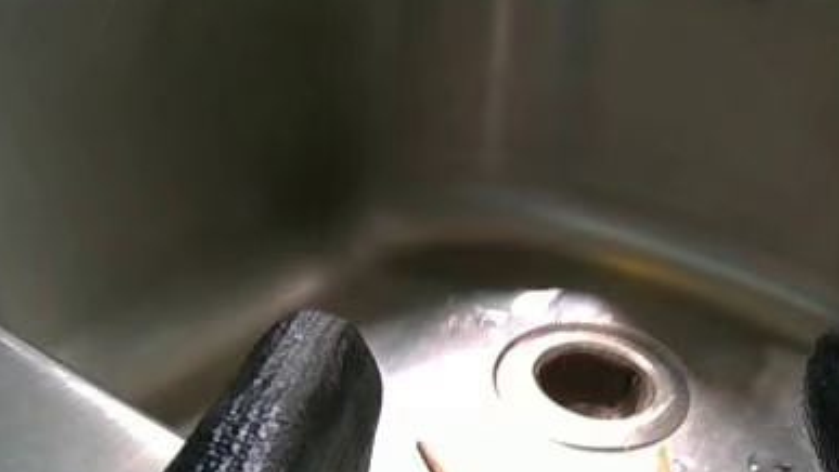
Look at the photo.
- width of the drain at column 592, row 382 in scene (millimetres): 103
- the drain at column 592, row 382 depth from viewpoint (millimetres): 478
